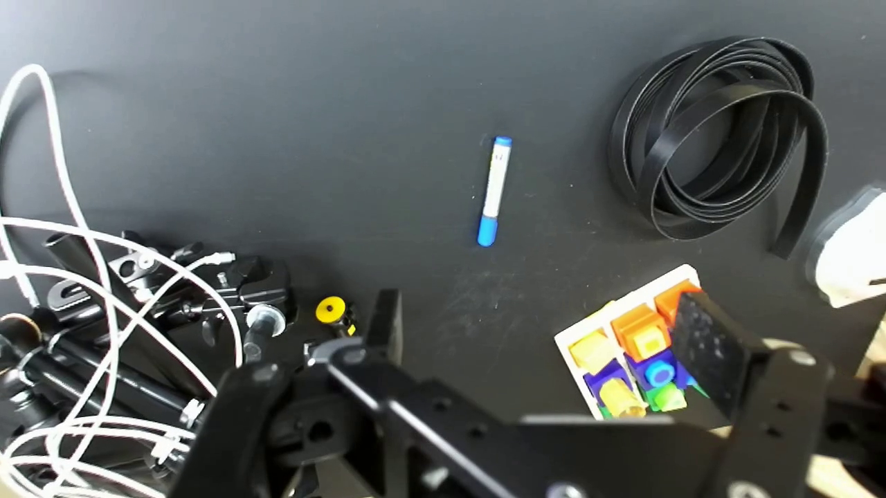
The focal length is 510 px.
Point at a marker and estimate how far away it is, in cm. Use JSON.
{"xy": [502, 142], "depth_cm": 54.6}
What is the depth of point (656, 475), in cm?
8.3
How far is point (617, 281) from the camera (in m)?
0.69
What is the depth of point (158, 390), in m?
0.51
